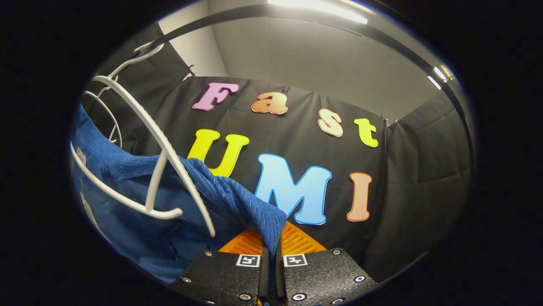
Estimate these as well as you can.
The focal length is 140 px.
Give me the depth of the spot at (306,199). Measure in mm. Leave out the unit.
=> 523
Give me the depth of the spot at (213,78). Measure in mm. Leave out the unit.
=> 872
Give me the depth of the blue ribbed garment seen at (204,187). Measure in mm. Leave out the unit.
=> 115
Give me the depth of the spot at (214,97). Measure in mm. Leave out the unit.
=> 778
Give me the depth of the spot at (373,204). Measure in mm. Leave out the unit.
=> 528
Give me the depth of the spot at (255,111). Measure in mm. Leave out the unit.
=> 748
